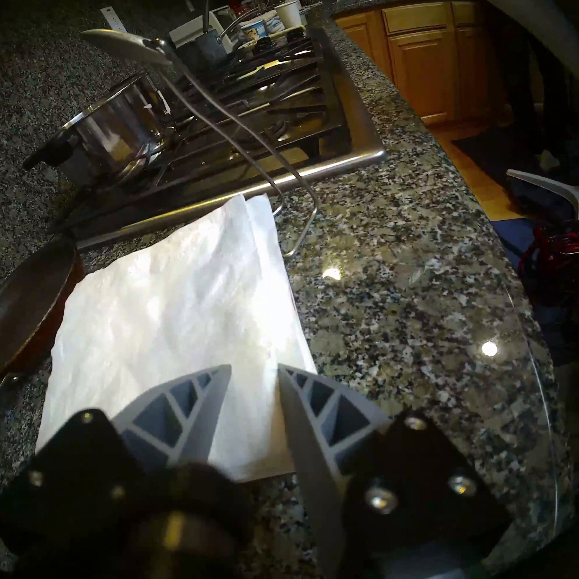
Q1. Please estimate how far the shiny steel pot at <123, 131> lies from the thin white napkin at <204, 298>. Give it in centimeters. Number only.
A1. 32.1

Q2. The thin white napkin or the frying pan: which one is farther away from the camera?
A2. frying pan

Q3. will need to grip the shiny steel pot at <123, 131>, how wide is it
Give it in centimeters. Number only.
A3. 10.4

